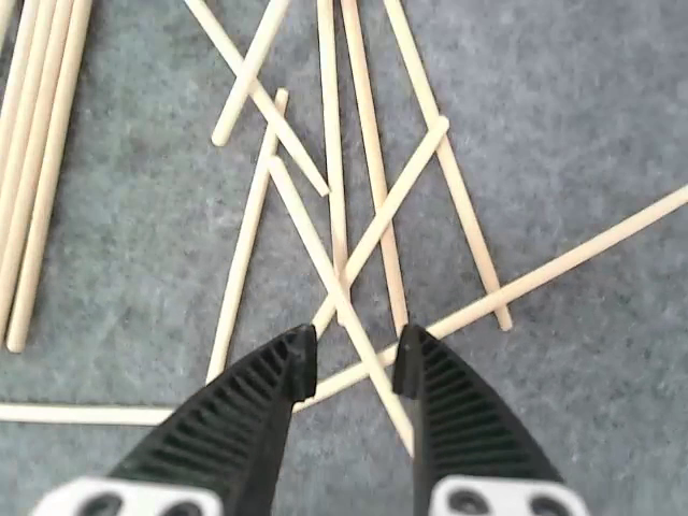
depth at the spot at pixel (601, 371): 0.188 metres
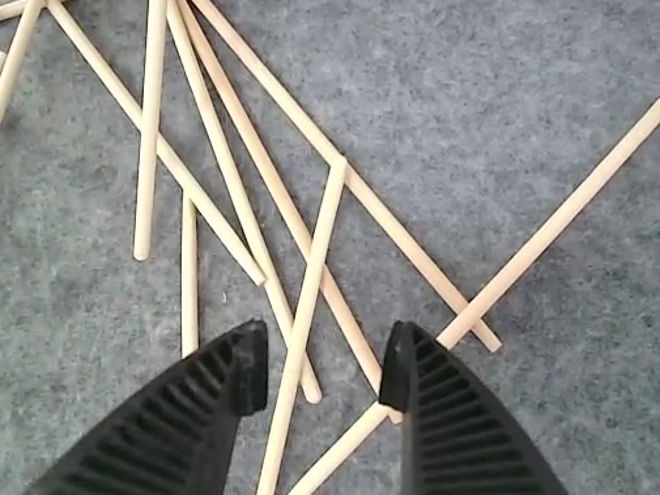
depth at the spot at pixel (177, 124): 0.228 metres
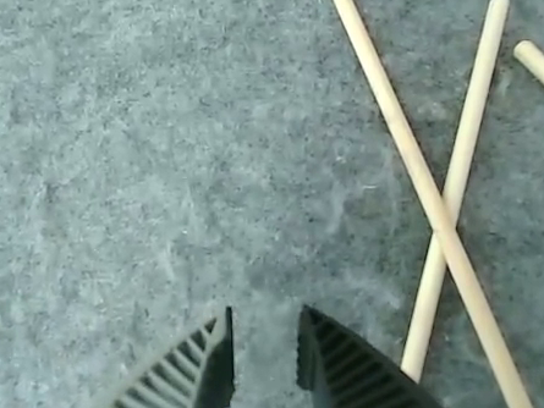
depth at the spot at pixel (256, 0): 0.190 metres
